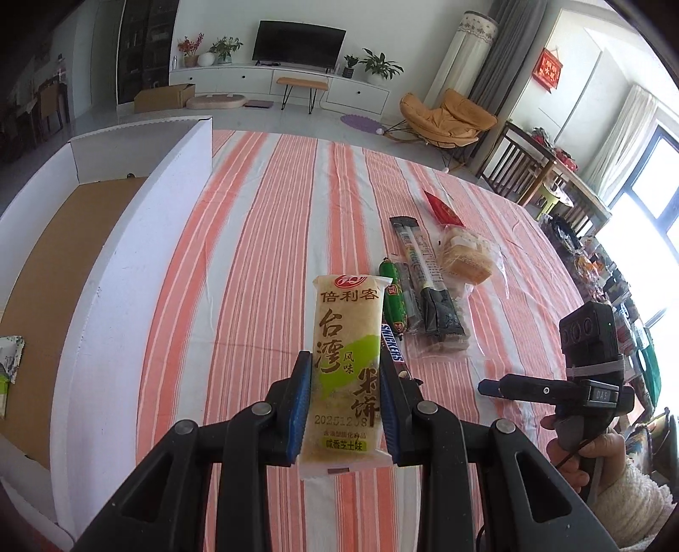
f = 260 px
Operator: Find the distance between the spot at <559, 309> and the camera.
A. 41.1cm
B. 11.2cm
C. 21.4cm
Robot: A. 41.1cm
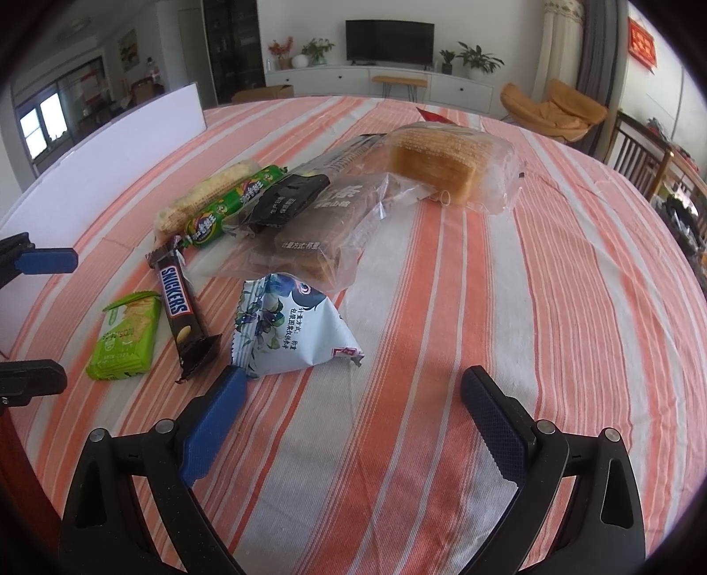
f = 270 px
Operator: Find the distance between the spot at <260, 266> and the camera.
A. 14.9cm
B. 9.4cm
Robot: A. 14.9cm
